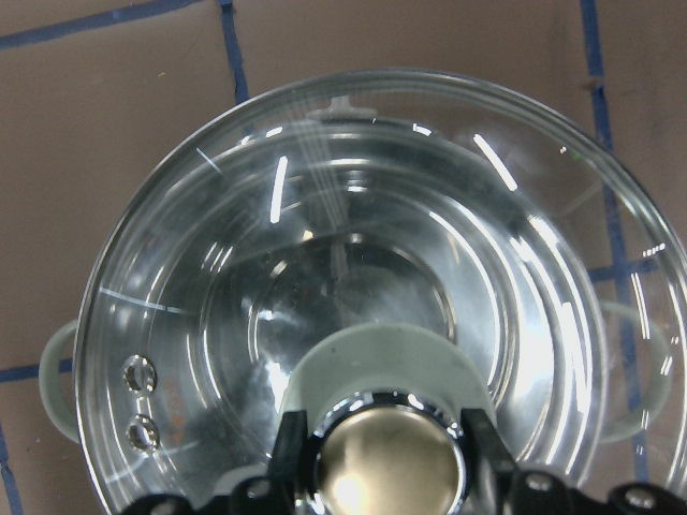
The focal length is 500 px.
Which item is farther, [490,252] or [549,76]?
[549,76]

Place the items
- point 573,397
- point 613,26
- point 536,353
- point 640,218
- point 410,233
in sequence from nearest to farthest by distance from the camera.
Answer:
point 640,218 → point 573,397 → point 536,353 → point 410,233 → point 613,26

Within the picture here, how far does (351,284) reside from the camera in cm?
28.9

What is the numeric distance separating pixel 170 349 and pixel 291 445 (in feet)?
0.361

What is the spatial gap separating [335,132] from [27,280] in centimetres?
29.3

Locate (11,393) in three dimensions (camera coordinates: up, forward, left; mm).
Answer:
(-107, 377, 259)

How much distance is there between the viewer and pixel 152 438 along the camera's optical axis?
8.17 inches

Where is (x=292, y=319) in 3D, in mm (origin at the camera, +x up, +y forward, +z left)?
(-37, 284, 33)

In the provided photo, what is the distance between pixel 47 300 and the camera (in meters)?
0.368

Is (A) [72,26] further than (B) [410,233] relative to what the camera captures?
Yes

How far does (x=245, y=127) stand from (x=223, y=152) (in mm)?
13

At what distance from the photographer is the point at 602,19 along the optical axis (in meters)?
0.331

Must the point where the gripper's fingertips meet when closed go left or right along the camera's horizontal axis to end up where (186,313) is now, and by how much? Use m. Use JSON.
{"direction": "left", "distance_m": 0.085}

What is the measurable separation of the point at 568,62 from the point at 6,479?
0.520 m

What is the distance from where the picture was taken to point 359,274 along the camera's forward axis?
28.8 centimetres

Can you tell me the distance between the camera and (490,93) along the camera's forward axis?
7.42 inches

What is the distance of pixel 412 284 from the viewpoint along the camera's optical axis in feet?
0.945

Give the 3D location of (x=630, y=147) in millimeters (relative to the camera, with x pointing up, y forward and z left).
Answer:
(73, 339, -192)

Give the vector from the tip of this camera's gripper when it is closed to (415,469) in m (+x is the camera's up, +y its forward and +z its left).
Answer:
(0.004, -0.031, -0.006)

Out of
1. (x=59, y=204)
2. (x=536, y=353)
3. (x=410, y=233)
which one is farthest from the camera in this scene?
(x=59, y=204)

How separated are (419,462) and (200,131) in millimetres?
138

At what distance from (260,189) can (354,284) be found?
3.74 inches

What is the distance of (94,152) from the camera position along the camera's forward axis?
1.167 feet

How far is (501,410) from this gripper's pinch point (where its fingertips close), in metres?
0.126

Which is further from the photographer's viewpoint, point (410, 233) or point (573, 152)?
point (410, 233)

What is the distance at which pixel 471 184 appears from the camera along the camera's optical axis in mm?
223

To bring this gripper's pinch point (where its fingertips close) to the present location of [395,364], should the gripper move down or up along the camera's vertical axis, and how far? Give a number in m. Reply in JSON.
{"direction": "up", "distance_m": 0.027}
